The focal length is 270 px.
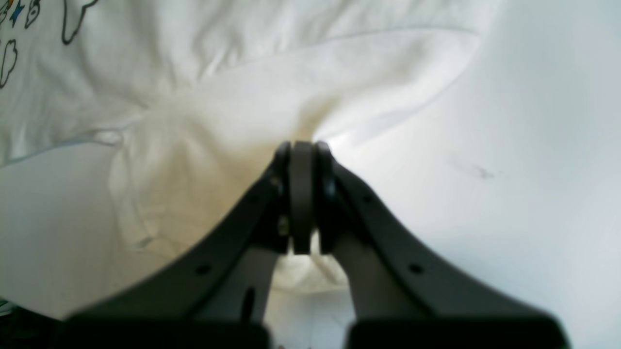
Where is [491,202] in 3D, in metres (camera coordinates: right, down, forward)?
(0.073, 0.011, 0.107)

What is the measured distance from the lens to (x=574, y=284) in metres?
0.098

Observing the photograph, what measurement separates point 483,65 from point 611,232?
0.259 feet

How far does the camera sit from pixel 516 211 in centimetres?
10.4

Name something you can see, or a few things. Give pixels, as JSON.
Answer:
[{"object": "T-shirt", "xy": [291, 73]}]

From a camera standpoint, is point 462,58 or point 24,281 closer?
point 462,58

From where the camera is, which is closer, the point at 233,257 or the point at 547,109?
the point at 233,257

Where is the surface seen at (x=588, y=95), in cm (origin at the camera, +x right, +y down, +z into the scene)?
(10.5, -3.0, 9.9)

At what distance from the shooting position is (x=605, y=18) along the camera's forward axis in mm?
98

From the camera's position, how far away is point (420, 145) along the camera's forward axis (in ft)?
0.386

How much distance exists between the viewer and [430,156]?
0.116 metres

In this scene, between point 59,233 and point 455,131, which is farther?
point 59,233

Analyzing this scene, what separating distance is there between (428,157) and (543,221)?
4.9cm

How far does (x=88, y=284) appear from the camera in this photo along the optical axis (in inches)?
6.83

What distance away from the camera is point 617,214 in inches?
3.75

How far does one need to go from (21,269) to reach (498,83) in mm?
327

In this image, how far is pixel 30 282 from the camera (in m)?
0.192

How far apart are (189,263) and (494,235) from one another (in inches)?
4.37
